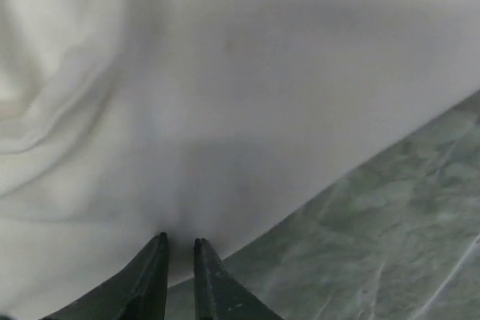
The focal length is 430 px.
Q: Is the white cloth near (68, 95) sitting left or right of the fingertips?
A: Left, as far as I can tell.
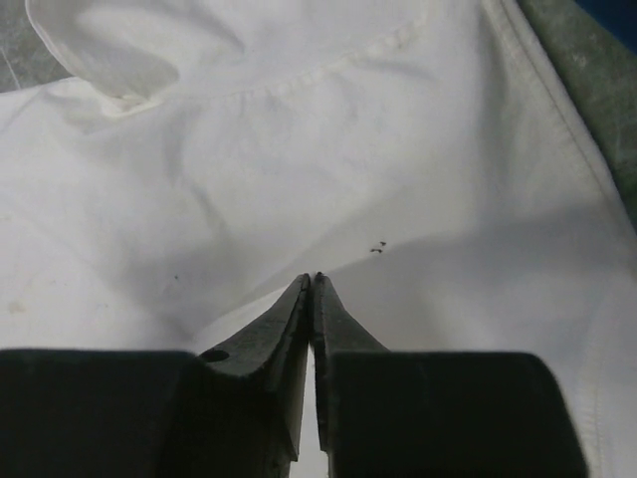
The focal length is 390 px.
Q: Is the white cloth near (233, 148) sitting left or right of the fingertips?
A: Left, as far as I can tell.
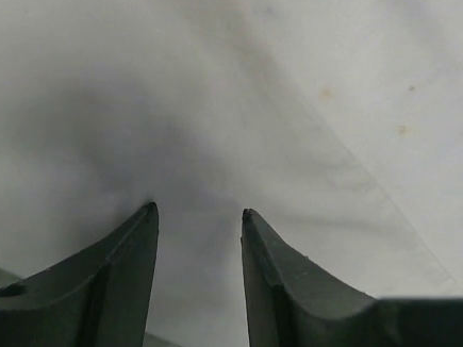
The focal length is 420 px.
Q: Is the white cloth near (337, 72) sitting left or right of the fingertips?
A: Right, as far as I can tell.
